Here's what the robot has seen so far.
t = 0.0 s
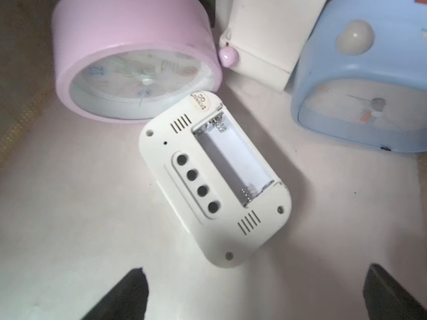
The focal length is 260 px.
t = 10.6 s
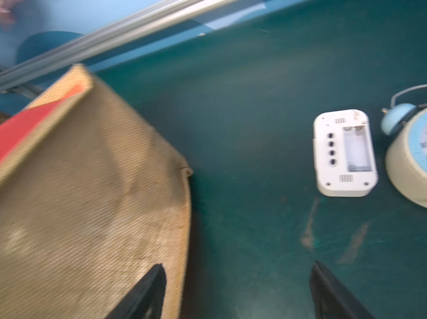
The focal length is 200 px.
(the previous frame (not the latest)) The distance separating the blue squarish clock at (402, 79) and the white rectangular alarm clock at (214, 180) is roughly 9.7 cm.
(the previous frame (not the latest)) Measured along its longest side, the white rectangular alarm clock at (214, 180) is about 8.8 cm.
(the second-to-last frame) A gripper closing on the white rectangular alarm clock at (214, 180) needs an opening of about 5.5 cm.
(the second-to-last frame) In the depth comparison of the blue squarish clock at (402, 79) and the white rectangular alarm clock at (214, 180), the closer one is the blue squarish clock.
